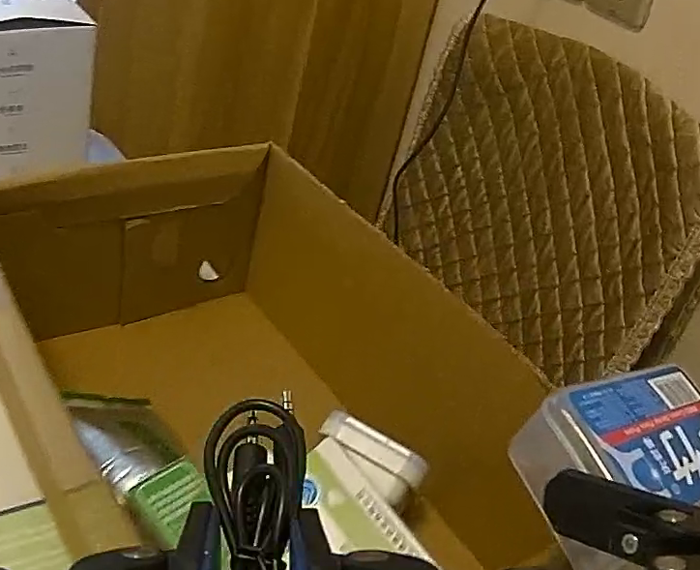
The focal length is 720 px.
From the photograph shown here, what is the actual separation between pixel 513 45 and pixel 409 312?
0.525 m

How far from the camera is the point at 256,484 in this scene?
0.159 m

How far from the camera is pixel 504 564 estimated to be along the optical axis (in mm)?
385

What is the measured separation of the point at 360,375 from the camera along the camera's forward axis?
1.530 feet

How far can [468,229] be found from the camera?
0.889 m

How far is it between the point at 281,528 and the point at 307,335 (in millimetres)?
358

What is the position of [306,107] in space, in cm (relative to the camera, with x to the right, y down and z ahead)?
(-5.3, -23.1, 92.1)

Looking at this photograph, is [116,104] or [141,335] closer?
[141,335]

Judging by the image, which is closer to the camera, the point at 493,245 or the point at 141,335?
the point at 141,335

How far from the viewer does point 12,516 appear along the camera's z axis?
1.145 feet

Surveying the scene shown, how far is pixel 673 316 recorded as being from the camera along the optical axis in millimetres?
733

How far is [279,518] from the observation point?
0.150 m

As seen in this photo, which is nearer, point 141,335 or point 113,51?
point 141,335

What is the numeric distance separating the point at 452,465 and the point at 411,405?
1.77 inches

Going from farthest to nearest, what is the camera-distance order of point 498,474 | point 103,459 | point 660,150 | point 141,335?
1. point 660,150
2. point 141,335
3. point 498,474
4. point 103,459

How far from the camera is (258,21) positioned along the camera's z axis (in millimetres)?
799

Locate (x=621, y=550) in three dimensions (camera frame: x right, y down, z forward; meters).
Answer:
(0.070, 0.065, 0.164)

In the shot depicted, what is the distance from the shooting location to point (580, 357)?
2.516 ft

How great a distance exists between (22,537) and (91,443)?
66 mm

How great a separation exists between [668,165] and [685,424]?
1.737 ft

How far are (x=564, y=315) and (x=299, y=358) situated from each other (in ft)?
1.277

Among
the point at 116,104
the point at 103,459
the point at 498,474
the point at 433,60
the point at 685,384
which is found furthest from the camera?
the point at 433,60

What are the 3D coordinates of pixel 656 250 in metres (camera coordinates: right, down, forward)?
(0.313, -0.040, 0.690)
